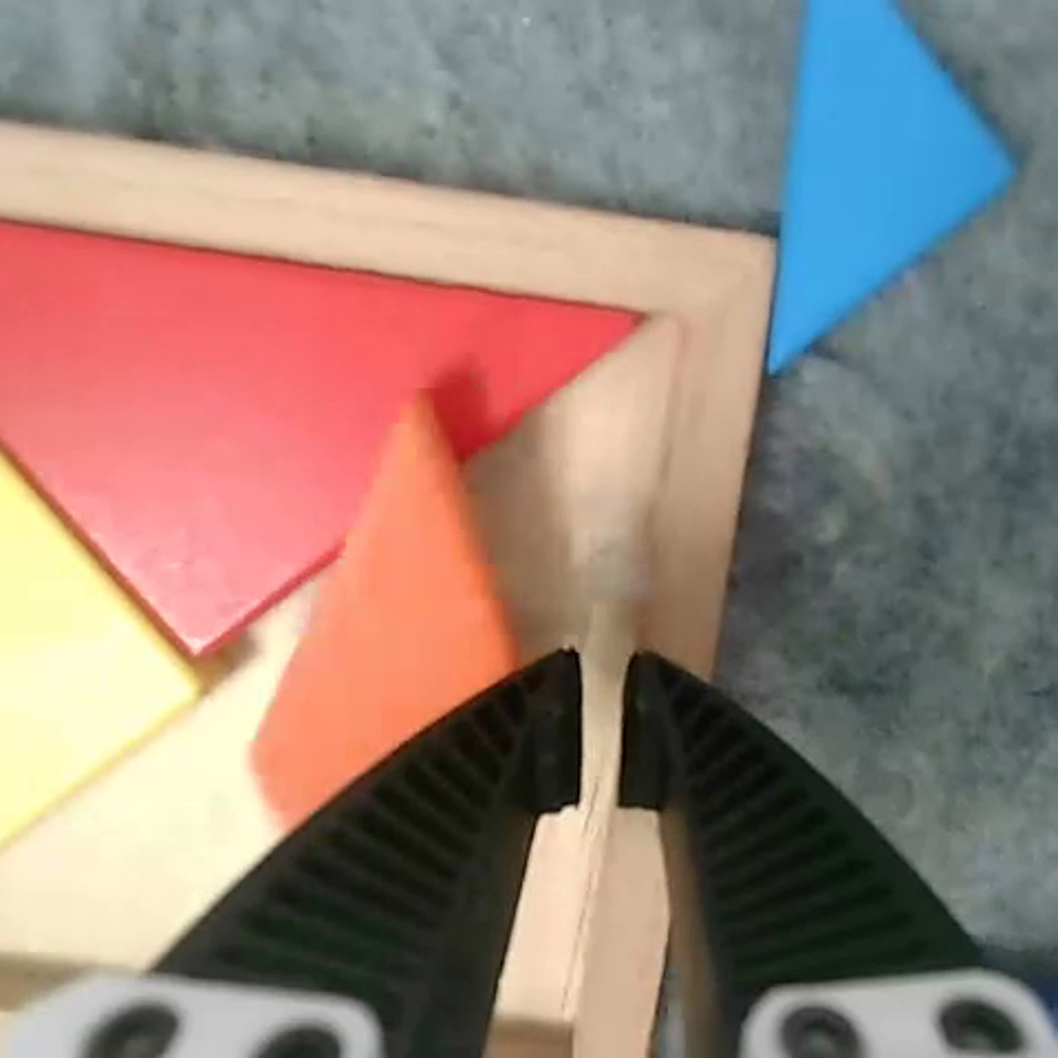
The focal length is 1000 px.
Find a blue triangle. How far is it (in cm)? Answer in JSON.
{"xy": [895, 159], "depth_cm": 11.0}
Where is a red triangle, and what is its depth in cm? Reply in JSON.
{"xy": [199, 402], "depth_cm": 11.8}
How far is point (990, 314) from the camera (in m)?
0.12
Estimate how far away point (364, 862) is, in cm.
9.0
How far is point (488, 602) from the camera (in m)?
0.12
